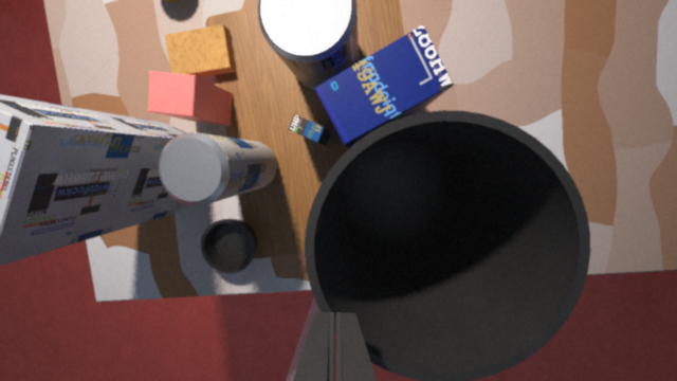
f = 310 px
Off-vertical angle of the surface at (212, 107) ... 0°
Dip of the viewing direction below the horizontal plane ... 82°
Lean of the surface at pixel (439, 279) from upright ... 0°
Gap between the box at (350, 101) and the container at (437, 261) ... 0.005 m
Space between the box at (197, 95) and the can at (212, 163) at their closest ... 0.025 m
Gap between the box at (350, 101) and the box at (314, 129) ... 0.010 m
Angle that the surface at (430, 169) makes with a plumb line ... 90°
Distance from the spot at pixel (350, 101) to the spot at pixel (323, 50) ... 0.046 m
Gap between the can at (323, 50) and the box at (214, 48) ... 0.061 m
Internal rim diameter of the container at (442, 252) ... 0.128 m
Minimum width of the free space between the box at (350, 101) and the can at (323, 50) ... 0.018 m
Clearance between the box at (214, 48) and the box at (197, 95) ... 0.013 m
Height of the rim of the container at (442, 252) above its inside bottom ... 0.190 m
